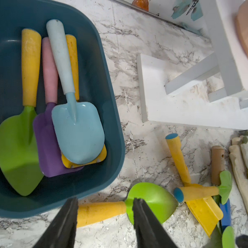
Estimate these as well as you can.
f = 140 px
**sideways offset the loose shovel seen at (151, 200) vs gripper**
right by 9 centimeters

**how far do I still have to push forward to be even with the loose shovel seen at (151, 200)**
11 centimeters

